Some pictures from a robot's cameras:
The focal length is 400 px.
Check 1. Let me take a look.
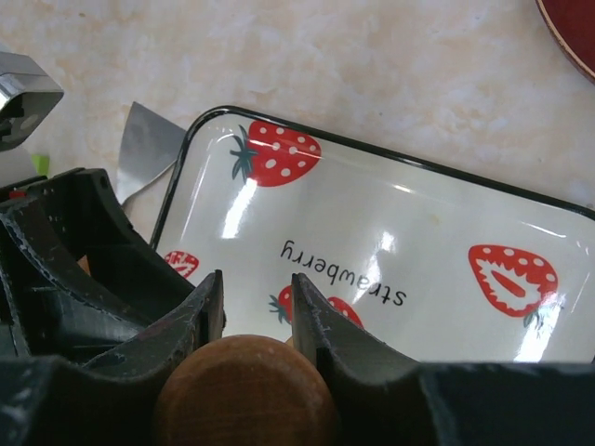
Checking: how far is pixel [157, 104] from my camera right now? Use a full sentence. The camera depth at pixel [157, 104] is 40.3 cm.
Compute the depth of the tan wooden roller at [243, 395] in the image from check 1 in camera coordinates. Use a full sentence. The distance from the camera to the tan wooden roller at [243, 395] in the image from check 1 is 6.8 cm.
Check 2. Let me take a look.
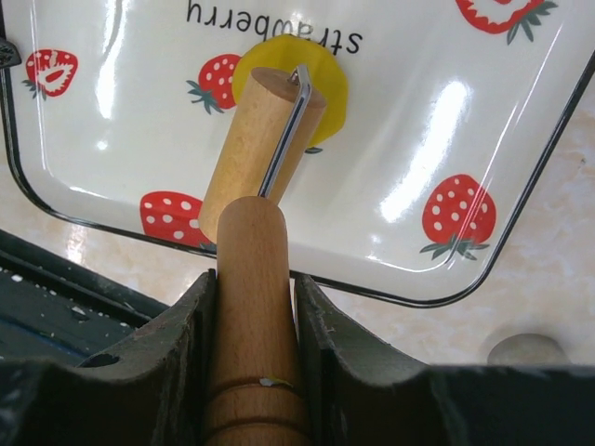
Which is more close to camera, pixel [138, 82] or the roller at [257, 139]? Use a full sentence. Out of pixel [138, 82] and the roller at [257, 139], closest to the camera is the roller at [257, 139].
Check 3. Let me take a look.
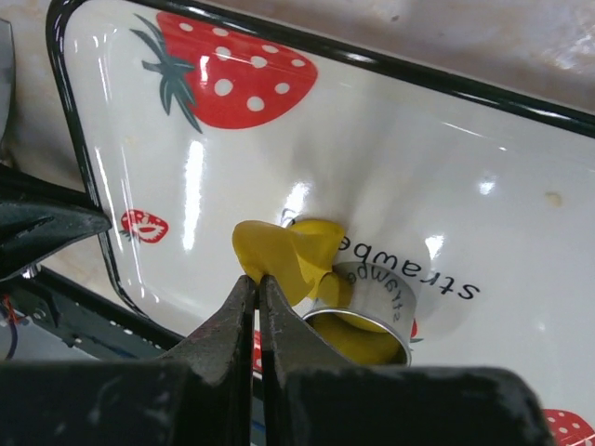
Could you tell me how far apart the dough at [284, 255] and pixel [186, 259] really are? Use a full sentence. The segment joining the dough at [284, 255] and pixel [186, 259] has a length of 14.2 cm.
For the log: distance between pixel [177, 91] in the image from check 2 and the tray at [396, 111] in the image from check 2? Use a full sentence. The straight-line distance between pixel [177, 91] in the image from check 2 and the tray at [396, 111] in the image from check 2 is 14.3 cm.
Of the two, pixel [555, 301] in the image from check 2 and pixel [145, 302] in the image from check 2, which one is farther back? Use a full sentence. Of pixel [555, 301] in the image from check 2 and pixel [145, 302] in the image from check 2, the more remote from the camera is pixel [145, 302] in the image from check 2.
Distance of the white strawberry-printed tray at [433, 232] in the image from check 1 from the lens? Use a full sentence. The white strawberry-printed tray at [433, 232] in the image from check 1 appears at a camera distance of 31.1 cm.
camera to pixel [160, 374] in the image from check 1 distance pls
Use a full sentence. From the lens, pixel [160, 374] in the image from check 1 is about 6.4 cm away.
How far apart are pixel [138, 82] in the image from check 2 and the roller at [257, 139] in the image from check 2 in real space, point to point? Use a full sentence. The distance from pixel [138, 82] in the image from check 2 to the roller at [257, 139] in the image from check 2 is 12.9 cm.
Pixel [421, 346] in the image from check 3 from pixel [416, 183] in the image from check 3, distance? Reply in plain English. Straight-line distance, pixel [421, 346] in the image from check 3 to pixel [416, 183] in the image from check 3: 12.0 cm.
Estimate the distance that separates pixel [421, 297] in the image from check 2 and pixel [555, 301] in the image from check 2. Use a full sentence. Between pixel [421, 297] in the image from check 2 and pixel [555, 301] in the image from check 2, the distance is 9.4 cm.
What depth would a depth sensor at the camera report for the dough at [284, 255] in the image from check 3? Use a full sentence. The z-distance from the camera to the dough at [284, 255] in the image from check 3 is 15.9 cm.
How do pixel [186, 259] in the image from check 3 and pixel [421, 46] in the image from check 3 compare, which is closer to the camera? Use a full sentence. Of pixel [186, 259] in the image from check 3 and pixel [421, 46] in the image from check 3, the one in front from the camera's view is pixel [421, 46] in the image from check 3.
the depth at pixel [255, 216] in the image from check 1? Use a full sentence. The estimated depth of pixel [255, 216] in the image from check 1 from the camera is 36.0 cm.
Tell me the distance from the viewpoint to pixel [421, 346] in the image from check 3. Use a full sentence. The camera sees pixel [421, 346] in the image from check 3 at a depth of 25.2 cm.
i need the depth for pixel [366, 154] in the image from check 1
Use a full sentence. Pixel [366, 154] in the image from check 1 sits 32.9 cm from the camera.
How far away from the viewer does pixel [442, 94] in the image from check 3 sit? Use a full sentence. In camera coordinates, pixel [442, 94] in the image from check 3 has a depth of 15.2 cm.
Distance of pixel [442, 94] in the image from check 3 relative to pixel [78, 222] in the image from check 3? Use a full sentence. The direct distance between pixel [78, 222] in the image from check 3 and pixel [442, 94] in the image from check 3 works out to 22.1 cm.
